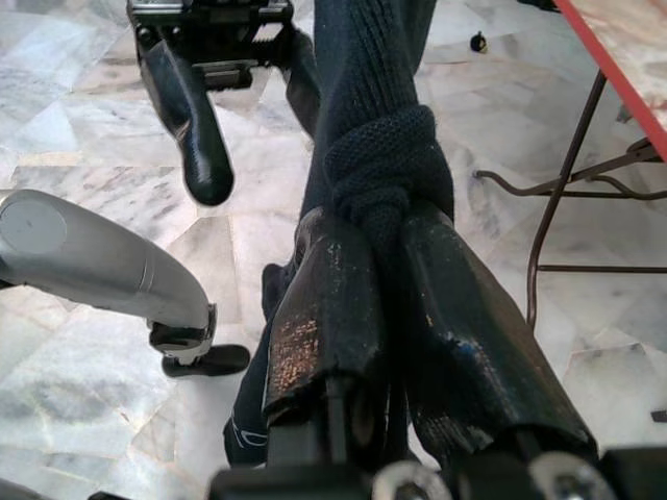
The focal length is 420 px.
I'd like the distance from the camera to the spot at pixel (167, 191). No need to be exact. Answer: Roughly 47 in.
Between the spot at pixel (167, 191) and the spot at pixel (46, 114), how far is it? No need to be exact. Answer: Roughly 20 in.
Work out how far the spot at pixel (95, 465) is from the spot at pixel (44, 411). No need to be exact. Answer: Roughly 6 in.
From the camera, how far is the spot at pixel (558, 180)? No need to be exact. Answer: Roughly 36 in.
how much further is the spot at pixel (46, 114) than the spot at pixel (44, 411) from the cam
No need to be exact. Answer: Roughly 18 in.
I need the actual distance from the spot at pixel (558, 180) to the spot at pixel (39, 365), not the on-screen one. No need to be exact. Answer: Roughly 47 in.
